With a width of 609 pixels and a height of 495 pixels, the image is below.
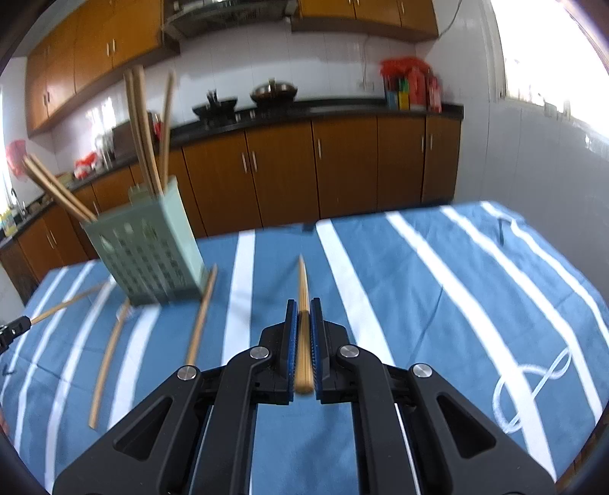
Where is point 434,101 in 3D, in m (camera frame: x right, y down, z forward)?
(0.924, -1.040, 1.252)

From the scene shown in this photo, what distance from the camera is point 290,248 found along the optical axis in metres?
0.346

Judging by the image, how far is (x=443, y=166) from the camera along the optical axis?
1455mm

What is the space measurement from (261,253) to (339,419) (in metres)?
0.251

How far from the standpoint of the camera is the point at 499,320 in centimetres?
18.8

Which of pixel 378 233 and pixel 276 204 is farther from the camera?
pixel 276 204

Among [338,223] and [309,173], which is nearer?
[338,223]

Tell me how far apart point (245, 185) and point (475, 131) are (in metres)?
1.616

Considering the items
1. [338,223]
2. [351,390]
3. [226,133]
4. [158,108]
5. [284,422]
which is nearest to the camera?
[351,390]

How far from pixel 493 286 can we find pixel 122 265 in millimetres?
472

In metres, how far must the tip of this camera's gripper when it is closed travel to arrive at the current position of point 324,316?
0.115

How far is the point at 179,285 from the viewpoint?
0.844ft

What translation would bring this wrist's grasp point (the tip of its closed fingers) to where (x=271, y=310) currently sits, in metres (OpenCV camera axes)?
(-0.037, 0.033, 0.121)

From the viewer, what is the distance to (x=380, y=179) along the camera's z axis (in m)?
1.443

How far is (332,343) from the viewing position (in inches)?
3.37

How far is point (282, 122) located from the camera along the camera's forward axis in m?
1.154

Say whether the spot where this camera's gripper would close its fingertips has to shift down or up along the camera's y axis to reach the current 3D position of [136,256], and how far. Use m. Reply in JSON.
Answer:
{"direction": "up", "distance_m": 0.025}

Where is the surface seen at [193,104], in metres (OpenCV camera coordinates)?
(-0.845, -1.085, 1.403)

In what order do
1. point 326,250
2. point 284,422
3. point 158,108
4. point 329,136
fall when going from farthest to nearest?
point 158,108 → point 329,136 → point 326,250 → point 284,422

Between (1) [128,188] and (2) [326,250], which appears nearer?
(2) [326,250]

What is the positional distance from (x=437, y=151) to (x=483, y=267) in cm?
149.2

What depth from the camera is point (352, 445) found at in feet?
0.410

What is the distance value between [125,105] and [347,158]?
1.838 m

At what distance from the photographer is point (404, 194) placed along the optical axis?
1.535 metres

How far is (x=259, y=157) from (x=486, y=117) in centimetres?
151.8

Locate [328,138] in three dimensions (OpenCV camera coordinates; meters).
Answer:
(0.136, -0.622, 1.247)

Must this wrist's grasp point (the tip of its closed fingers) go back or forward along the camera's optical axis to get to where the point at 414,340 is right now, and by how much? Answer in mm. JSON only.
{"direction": "forward", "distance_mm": 67}
